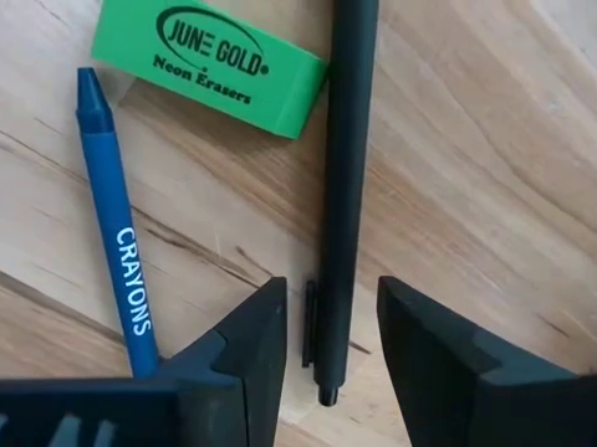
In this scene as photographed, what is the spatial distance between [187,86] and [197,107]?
0.42 inches

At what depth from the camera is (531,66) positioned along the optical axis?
105 millimetres

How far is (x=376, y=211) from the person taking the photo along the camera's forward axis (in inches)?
4.53

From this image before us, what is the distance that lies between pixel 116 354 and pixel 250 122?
83 millimetres

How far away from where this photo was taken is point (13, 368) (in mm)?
121

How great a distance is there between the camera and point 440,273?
4.94 inches

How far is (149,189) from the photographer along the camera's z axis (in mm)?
106

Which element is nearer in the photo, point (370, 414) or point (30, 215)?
point (30, 215)

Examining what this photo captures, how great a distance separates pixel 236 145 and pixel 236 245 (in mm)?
28

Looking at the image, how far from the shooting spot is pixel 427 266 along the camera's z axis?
4.88 inches

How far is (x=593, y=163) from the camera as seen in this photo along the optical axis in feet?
0.384

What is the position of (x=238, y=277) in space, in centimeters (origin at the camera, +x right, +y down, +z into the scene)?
(-1.8, 1.6, 11.8)

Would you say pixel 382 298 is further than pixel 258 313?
Yes

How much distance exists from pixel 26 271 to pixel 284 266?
7.1 centimetres

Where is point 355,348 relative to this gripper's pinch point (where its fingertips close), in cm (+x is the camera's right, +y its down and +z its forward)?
(0.8, 2.2, 2.3)

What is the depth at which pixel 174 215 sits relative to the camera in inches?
4.29

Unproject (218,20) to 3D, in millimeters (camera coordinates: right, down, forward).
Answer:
(-17, -43, 84)

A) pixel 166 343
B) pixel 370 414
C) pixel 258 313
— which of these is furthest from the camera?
pixel 370 414

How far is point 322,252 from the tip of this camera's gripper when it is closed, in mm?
12

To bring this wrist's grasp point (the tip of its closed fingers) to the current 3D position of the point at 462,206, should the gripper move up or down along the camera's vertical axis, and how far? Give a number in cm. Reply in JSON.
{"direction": "up", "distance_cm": 2.4}

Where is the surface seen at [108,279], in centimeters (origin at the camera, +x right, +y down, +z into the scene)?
(-5.4, 1.6, 11.4)

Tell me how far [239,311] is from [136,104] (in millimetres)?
56

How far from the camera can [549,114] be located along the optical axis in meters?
0.110

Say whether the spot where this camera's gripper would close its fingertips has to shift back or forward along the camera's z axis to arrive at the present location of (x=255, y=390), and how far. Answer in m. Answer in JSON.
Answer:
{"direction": "back", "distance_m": 0.047}

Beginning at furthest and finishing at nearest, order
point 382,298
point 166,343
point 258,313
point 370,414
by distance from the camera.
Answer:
point 370,414
point 166,343
point 382,298
point 258,313

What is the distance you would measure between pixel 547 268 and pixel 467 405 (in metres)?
0.088

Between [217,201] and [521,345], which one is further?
[521,345]
